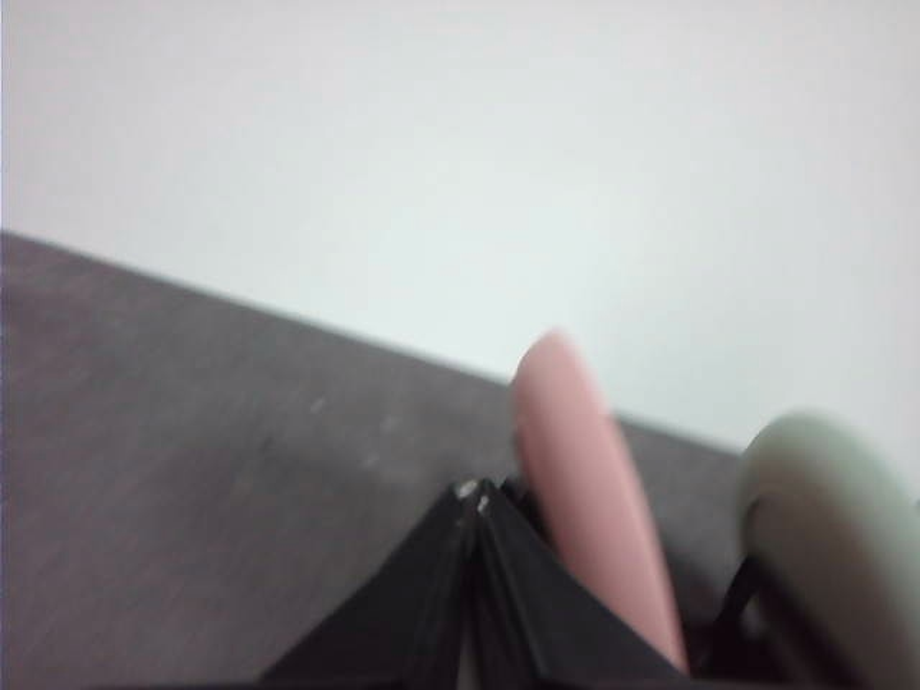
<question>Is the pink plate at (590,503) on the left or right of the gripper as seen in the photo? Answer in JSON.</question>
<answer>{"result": "right"}</answer>
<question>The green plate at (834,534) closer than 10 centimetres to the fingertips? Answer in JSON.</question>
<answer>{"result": false}</answer>
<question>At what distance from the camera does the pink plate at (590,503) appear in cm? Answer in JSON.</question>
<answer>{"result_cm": 21.1}</answer>
